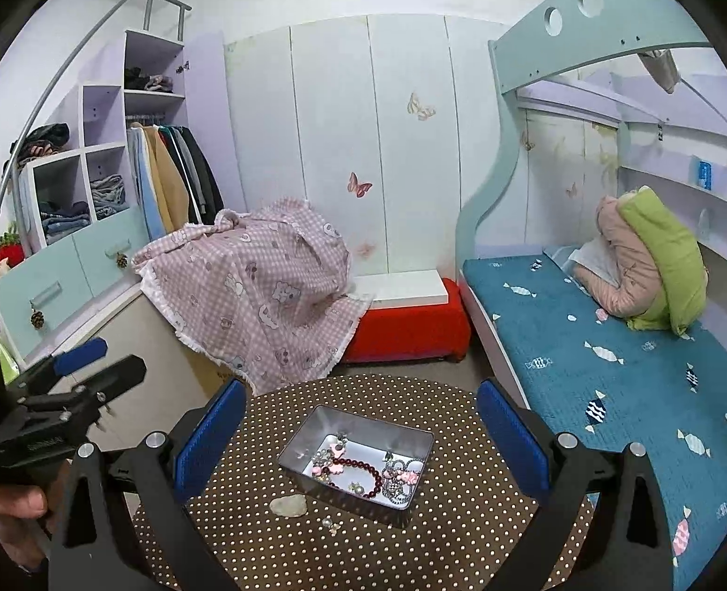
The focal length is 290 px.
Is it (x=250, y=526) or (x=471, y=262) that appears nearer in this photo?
(x=250, y=526)

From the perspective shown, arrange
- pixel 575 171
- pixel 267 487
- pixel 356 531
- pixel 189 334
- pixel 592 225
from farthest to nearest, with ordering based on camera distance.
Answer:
1. pixel 592 225
2. pixel 575 171
3. pixel 189 334
4. pixel 267 487
5. pixel 356 531

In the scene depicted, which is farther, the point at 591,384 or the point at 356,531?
the point at 591,384

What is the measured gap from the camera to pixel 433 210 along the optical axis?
4.665ft

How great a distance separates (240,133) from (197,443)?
160.9 centimetres

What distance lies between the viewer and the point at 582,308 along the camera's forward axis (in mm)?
971

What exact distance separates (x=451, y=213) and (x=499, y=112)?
624 millimetres

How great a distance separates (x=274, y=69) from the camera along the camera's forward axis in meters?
1.095

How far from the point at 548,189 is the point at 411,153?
2.608 feet

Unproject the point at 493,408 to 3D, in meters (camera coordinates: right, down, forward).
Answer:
(0.049, 0.042, 0.094)

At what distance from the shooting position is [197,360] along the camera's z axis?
1.034m

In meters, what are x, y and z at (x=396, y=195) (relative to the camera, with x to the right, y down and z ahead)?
(0.170, -0.506, 1.403)

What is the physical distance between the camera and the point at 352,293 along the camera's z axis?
140.0 centimetres

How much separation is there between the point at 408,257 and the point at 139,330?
1326mm

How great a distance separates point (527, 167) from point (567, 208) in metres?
0.363

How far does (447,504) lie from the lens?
9.68 inches

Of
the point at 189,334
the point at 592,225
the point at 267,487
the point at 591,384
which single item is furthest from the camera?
the point at 592,225

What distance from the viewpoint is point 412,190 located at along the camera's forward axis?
1.383 metres

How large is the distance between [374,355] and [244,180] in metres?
1.147

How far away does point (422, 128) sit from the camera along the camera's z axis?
4.038 ft

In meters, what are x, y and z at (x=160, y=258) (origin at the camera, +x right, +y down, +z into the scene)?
(-0.744, -0.137, 0.866)

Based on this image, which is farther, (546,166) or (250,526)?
(546,166)

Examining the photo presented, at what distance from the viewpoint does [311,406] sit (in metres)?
0.407
